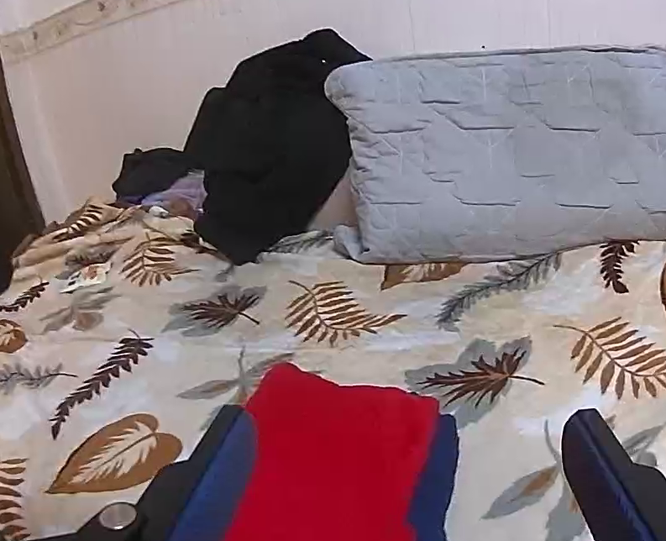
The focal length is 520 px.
Q: For the log: distance between the spot at pixel (652,13) and the garment at (333,504)? A rough figure will do.
A: Somewhere around 1.11 m.
Q: distance camera the garment at (333,504)
A rough figure will do.
A: About 0.37 m from the camera.
Q: Please tell me the depth of the spot at pixel (7,118) as seen from the camera. A rough figure will do.
A: I'd estimate 1.31 m.
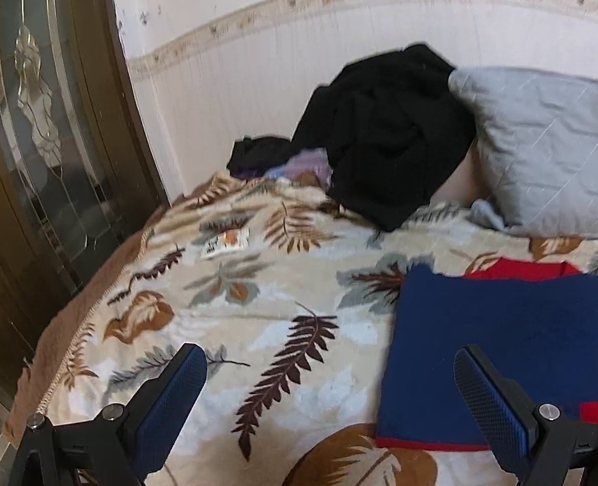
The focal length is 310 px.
Q: For the log: distance between the pale wall at (330,39) and the leaf-print blanket at (279,296)? A rough figure will do.
A: Somewhere around 0.77 m.
Q: distance camera the pale wall at (330,39)
A rough figure will do.
A: About 0.78 m from the camera.
Q: Please tell me the depth of the spot at pixel (411,209) as seen from the camera. A rough figure will do.
A: I'd estimate 0.56 m.
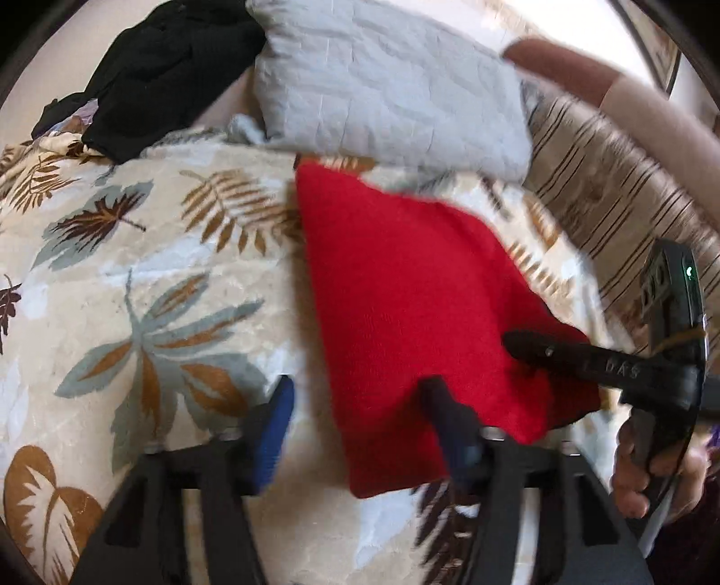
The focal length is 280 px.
Q: For the log: distance between the grey pillow at (387,86) and the red cloth at (405,315)? A rough figure will do.
A: Somewhere around 0.35 m.
Q: distance camera the grey pillow at (387,86)
A rough figure will do.
A: About 0.30 m from the camera.
Q: Please tell me the depth of the leaf-print blanket at (158,270) as seen from the camera. A rough figure will do.
A: I'd estimate 0.17 m.
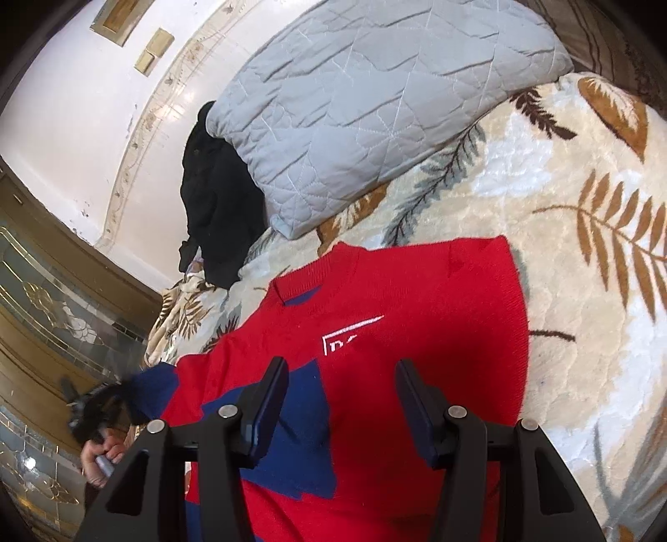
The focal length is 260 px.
Q: For the log: distance between the black garment at (217,200) and the red sweater at (396,334)? A rough figure will do.
A: Somewhere around 0.48 m.
Q: distance camera the red sweater at (396,334)
A rough figure will do.
A: About 0.17 m from the camera.
Q: Please tell me the depth of the spot at pixel (423,195) as seen from the camera. A rough figure will do.
A: I'd estimate 0.25 m.
